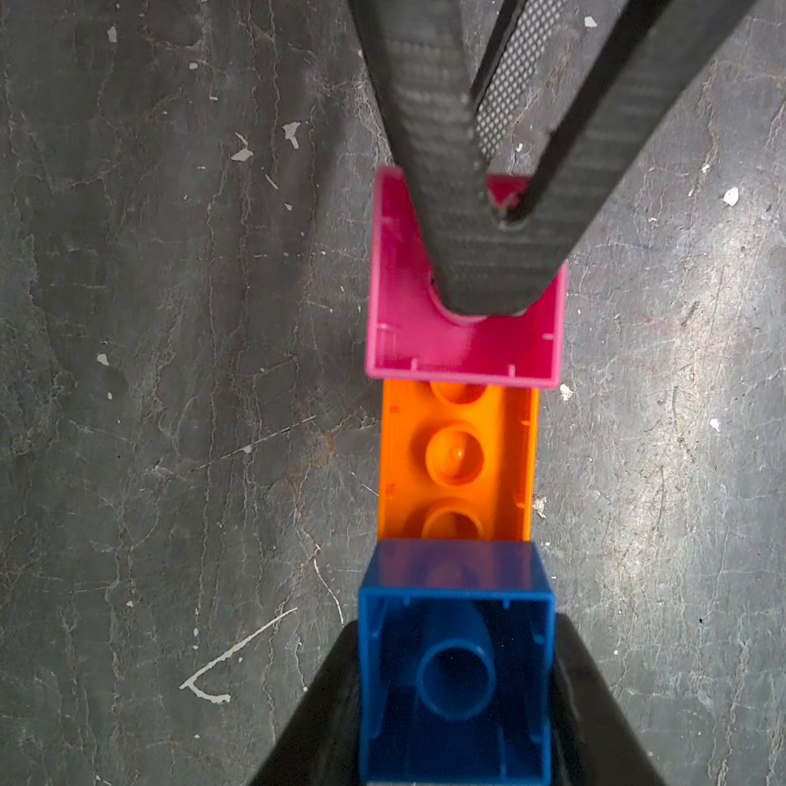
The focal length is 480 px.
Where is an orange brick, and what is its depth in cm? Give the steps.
Position in the image: (454, 431)
Opposite edges: (380, 458), (533, 465)
Size in the image = sqrt((533 - 380)^2 + (465 - 458)^2) = 153 px
True size ≈ 3.1 cm
Distance = focal length * true size / size in the image = 480 * 3.1 / 153 = 9.7 cm
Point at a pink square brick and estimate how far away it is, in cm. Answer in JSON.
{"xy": [431, 344], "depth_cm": 8.8}
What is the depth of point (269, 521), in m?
0.233
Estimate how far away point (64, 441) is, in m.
0.231
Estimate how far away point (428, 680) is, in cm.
8.2
